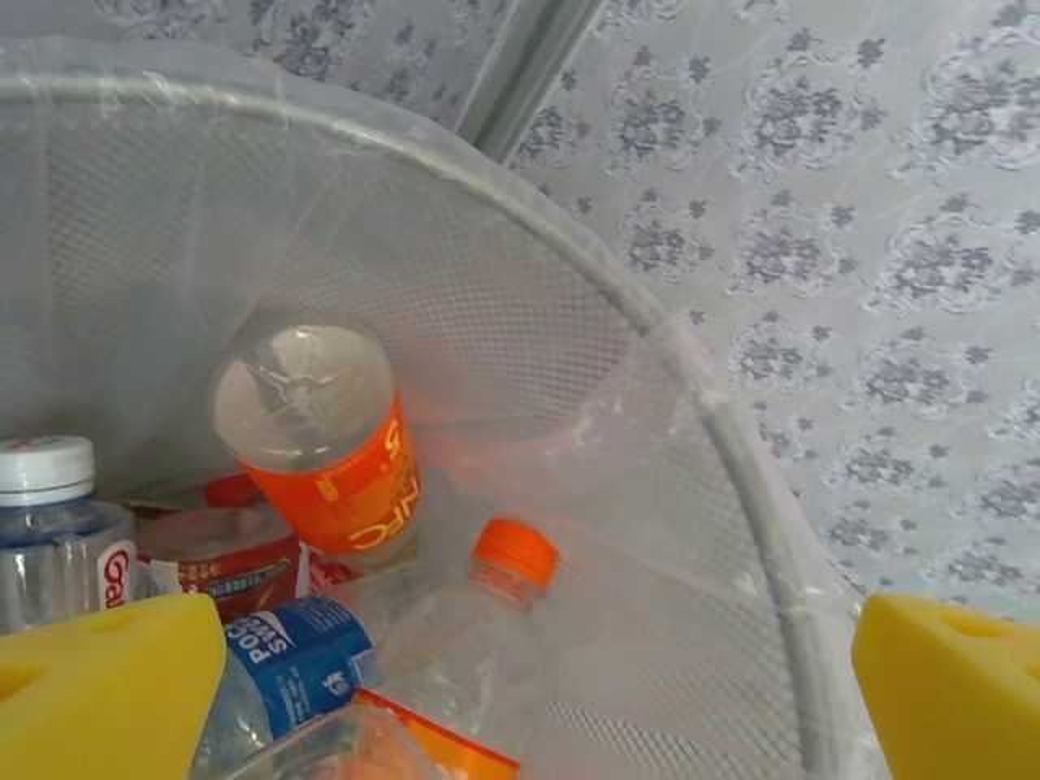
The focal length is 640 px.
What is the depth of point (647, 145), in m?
0.402
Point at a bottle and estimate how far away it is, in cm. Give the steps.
Position in the image: (304, 405)
Endpoints: (247, 473), (404, 428)
Apparent span = √((404 - 247)² + (473 - 428)²) = 163 px
Actual span ≈ 5.3 cm
Depth = focal length × actual span / apparent span = 640 × 5.3 / 163 = 20.8 cm
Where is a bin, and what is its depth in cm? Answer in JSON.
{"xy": [200, 195], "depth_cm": 16.5}
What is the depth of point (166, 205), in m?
0.164
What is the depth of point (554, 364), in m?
0.188
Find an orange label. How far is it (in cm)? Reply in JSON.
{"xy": [351, 504], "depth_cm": 22.3}
